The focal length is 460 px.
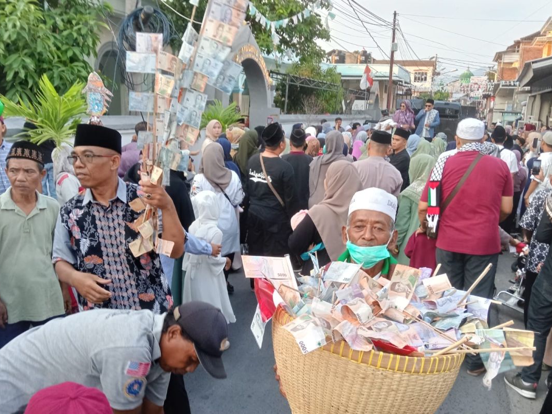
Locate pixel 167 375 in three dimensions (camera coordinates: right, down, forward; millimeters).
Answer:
(-465, 723, 1980)

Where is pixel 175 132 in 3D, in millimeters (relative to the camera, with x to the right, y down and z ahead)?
(-448, -333, 2064)

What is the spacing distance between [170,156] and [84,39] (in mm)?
5662

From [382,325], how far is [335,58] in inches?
2003

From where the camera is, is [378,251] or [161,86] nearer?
[161,86]

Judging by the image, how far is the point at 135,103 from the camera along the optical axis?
83.2 inches

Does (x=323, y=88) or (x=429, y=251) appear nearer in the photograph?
(x=429, y=251)

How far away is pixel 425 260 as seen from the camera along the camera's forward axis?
416cm

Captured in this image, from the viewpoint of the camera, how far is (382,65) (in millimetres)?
44961

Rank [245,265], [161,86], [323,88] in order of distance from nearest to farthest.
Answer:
[245,265] < [161,86] < [323,88]

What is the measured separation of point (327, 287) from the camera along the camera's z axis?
167 centimetres

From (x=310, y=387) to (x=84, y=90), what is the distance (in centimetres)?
290

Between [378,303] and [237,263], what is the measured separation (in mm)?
4712

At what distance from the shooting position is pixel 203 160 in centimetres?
508

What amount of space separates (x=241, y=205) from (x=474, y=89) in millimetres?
83655

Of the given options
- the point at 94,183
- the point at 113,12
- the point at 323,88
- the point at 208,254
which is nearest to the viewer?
the point at 94,183

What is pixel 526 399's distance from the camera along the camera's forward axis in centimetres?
377

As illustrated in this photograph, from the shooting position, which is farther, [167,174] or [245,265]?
[167,174]

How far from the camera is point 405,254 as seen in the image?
4.32 metres

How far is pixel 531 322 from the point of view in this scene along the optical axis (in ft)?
11.8

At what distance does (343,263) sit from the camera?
167 centimetres

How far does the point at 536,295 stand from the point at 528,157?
6.56 metres

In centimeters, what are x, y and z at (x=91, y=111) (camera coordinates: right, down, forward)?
(-127, -66, 317)
